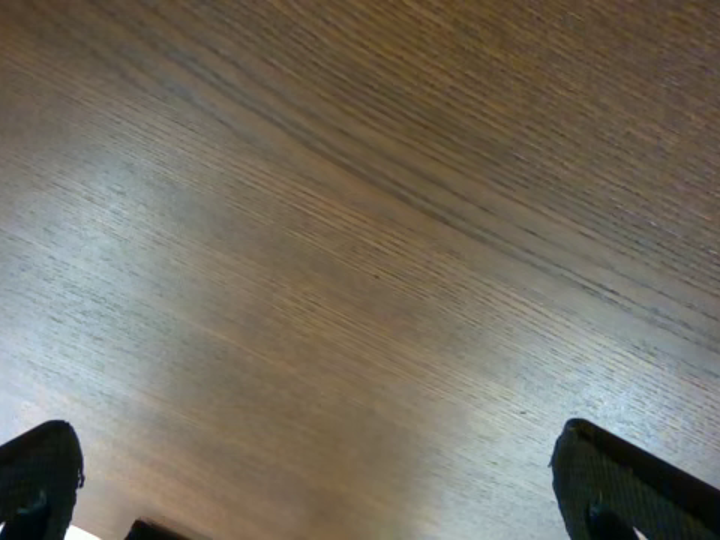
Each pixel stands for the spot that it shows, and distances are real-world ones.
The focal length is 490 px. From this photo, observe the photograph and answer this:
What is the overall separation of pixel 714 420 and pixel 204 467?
0.272 meters

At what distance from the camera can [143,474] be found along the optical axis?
326 millimetres

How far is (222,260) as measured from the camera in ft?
0.705

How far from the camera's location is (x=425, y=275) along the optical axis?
0.200m

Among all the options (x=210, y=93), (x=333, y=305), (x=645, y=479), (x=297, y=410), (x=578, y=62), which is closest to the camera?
(x=645, y=479)

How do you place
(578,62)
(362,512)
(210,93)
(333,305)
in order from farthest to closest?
1. (362,512)
2. (333,305)
3. (210,93)
4. (578,62)

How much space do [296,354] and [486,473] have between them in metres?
0.117

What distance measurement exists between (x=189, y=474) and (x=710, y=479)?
0.937 ft

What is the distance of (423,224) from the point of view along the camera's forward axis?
0.188 meters

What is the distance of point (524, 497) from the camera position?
0.259 meters

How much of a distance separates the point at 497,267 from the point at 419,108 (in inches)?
2.67

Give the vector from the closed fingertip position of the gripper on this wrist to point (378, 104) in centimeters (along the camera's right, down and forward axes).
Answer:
(1.4, -9.1, 7.3)

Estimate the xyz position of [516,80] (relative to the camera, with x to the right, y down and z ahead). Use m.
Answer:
(0.049, -0.060, 0.157)

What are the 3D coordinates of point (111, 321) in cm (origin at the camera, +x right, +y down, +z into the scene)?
(-13.3, 2.8, 25.1)

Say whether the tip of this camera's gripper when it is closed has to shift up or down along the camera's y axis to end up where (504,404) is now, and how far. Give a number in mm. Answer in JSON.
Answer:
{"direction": "down", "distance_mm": 28}

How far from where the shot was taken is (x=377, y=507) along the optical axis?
29.0 cm

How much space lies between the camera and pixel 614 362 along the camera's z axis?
205mm

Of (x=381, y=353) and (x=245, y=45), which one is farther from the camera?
(x=381, y=353)

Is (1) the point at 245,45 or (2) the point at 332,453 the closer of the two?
(1) the point at 245,45

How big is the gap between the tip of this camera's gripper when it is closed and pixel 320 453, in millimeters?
193

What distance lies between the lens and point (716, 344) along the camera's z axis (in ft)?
0.633

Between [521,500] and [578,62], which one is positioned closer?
[578,62]

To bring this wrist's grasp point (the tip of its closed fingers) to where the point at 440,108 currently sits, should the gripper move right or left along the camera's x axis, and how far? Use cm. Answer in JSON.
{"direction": "right", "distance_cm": 3.5}

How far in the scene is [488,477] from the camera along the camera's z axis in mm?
257

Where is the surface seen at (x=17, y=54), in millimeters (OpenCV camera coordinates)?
(-136, -85, 181)

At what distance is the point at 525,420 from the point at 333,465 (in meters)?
0.111

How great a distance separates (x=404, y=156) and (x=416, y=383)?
11.0cm
